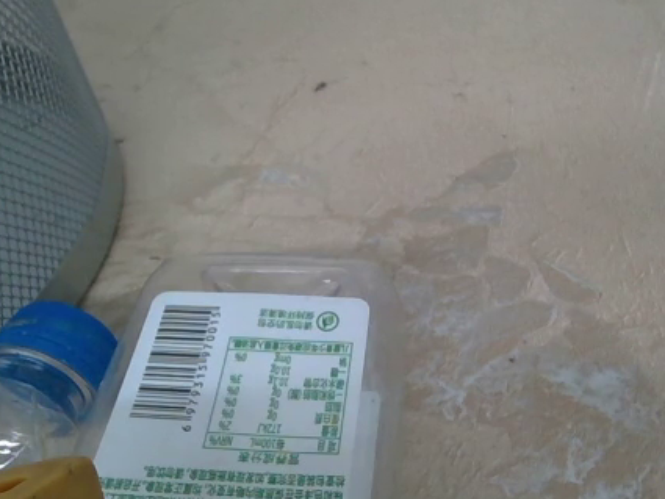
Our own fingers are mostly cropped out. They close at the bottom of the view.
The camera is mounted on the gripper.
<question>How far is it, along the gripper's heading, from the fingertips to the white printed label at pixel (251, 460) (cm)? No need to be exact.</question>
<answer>2 cm</answer>
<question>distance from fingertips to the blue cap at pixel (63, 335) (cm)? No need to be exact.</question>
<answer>11 cm</answer>
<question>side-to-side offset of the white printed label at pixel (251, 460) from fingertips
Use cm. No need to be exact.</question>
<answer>3 cm to the left</answer>
